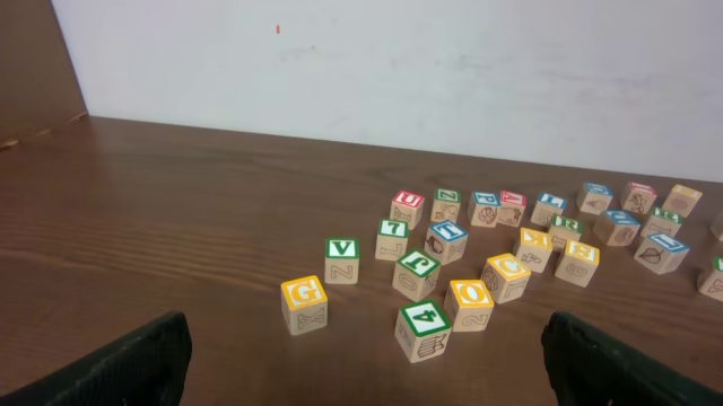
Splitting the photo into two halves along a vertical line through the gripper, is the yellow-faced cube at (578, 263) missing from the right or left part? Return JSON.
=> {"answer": "left"}
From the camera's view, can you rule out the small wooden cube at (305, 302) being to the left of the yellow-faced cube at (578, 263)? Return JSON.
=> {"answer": "no"}
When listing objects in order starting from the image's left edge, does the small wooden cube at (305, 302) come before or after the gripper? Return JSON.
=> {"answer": "before"}
